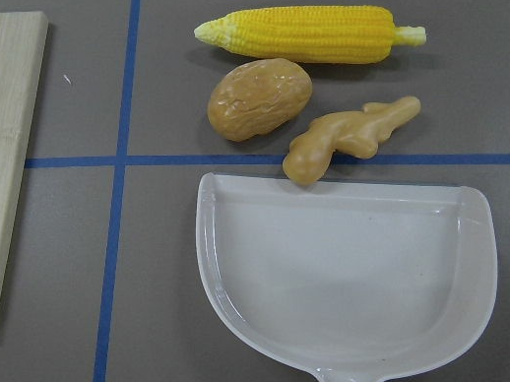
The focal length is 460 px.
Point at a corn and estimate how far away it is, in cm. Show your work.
Location: (307, 34)
Opposite edges: (195, 34), (424, 34)
Apparent size = 424 - 195 = 229 px
Physical size ~ 20.9 cm
Depth = focal length * physical size / apparent size = 460 * 20.9 / 229 = 42.0 cm
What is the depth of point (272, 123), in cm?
40.3
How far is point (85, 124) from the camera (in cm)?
44.8
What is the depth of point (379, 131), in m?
0.393
